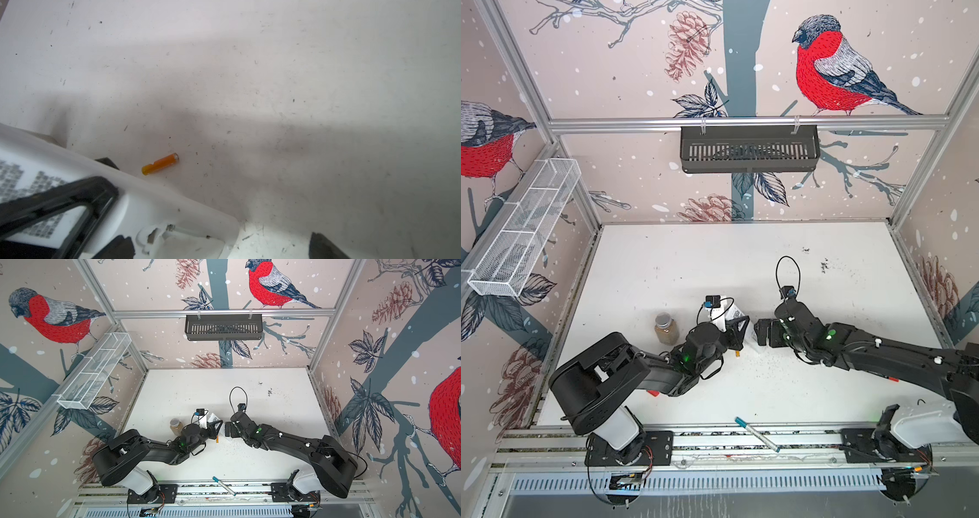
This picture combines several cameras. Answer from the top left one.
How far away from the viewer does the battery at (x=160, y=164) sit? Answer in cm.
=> 20.3 cm
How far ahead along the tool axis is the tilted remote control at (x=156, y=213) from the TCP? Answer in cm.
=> 2.5 cm
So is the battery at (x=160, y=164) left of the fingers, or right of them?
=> left
